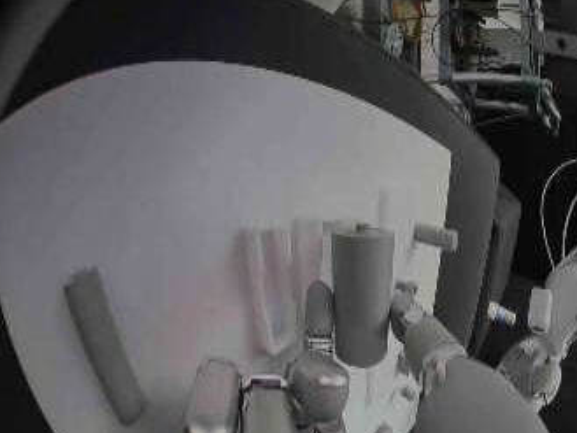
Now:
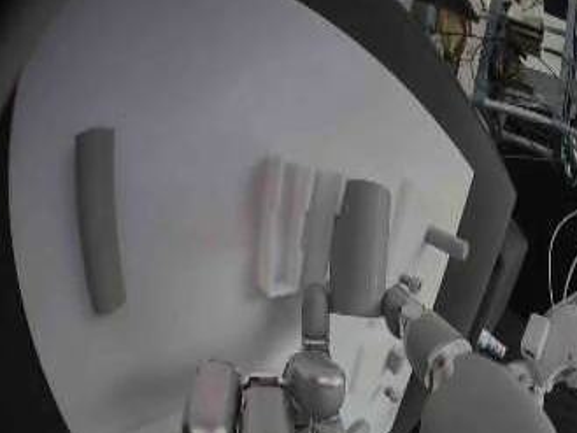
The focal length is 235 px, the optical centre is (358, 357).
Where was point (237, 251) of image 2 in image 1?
[233, 320]
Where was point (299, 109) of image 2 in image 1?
[264, 165]
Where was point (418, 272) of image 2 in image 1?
[412, 273]
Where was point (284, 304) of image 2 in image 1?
[287, 351]
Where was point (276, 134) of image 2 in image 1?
[247, 198]
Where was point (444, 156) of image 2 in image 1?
[420, 154]
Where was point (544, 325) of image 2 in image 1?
[546, 298]
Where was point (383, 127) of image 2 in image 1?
[352, 149]
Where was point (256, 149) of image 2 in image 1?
[232, 220]
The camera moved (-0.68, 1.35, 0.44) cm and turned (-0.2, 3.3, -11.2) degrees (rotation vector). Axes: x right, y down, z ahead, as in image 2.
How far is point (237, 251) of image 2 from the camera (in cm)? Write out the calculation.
Match in image 1: (233, 320)
Lens distortion: too large to triangulate
Depth ≈ 10.2 cm
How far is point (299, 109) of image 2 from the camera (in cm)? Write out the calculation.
Match in image 1: (264, 165)
Lens distortion: too large to triangulate
Depth ≈ 8.9 cm
